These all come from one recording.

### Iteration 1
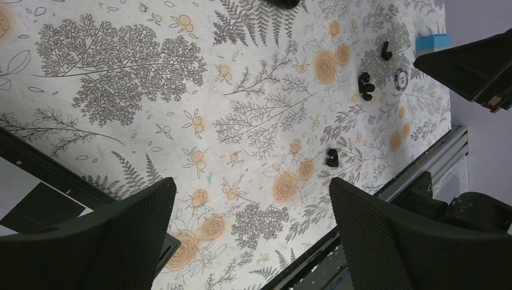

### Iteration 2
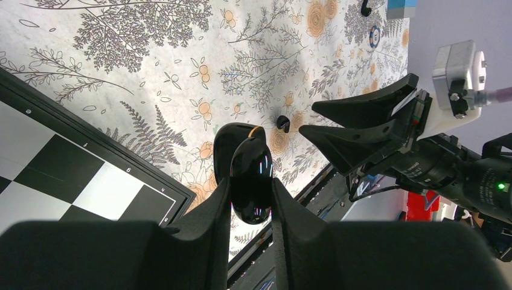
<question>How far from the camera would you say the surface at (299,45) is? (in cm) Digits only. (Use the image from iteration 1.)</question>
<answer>32.6</answer>

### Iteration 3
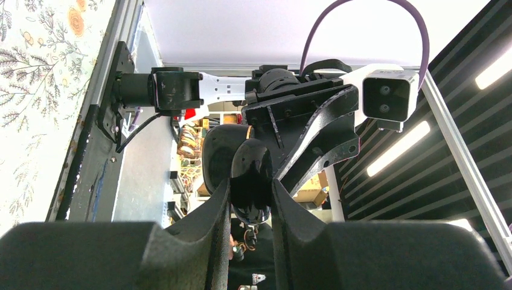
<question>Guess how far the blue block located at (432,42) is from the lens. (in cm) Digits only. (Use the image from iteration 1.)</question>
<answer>45.2</answer>
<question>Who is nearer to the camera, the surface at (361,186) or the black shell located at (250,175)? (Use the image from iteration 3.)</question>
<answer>black shell located at (250,175)</answer>

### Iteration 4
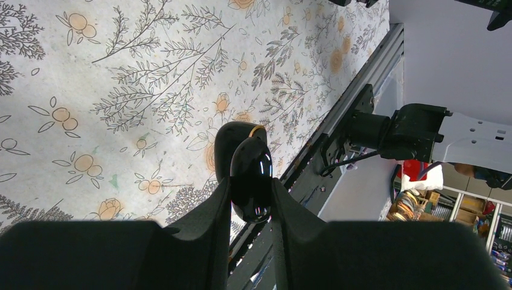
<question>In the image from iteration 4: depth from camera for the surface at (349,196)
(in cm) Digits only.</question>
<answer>58.7</answer>
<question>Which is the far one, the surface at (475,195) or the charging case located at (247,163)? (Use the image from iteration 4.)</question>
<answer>surface at (475,195)</answer>
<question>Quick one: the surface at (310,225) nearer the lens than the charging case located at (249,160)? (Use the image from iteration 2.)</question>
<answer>yes</answer>
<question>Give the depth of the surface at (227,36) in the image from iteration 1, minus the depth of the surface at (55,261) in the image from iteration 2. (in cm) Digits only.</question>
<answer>24.0</answer>
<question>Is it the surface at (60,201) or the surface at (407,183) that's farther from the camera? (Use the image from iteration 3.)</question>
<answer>surface at (407,183)</answer>
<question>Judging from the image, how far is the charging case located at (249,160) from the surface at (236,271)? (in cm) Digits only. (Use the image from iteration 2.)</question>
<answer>27.1</answer>
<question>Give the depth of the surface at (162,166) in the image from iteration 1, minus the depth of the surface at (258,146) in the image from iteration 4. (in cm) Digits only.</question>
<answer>11.6</answer>
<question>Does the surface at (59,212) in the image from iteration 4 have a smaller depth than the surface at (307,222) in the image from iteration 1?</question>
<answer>yes</answer>
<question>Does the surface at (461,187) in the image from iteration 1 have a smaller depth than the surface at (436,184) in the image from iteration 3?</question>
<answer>yes</answer>
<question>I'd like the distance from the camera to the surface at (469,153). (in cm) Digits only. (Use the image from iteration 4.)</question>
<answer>35.5</answer>
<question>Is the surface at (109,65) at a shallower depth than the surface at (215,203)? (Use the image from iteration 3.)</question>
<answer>no</answer>
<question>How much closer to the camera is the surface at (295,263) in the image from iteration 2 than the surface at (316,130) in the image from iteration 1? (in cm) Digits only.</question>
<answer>29.1</answer>
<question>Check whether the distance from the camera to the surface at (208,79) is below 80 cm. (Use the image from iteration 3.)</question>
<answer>yes</answer>
